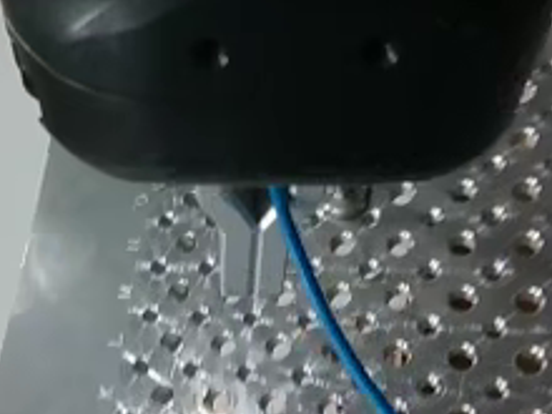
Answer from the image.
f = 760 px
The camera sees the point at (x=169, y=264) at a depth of 0.29 m.
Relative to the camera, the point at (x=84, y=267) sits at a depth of 0.30 m.
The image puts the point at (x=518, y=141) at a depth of 0.28 m.
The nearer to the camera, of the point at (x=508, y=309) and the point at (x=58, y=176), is the point at (x=508, y=309).
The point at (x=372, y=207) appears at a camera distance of 0.28 m.
